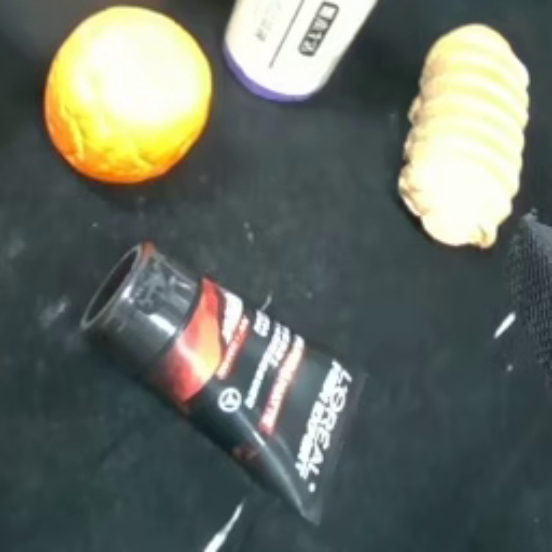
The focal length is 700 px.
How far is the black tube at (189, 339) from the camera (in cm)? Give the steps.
True span ~ 13.0 cm
Endpoints: (106, 278), (342, 452)
Span in pixels = sqrt((342 - 106)**2 + (452 - 278)**2) = 293 px
Distance from the camera = focal length * true span / span in pixels = 700 * 13.0 / 293 = 31.1 cm
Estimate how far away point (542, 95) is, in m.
0.461
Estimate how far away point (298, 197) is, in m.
0.366
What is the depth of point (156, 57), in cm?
29.0
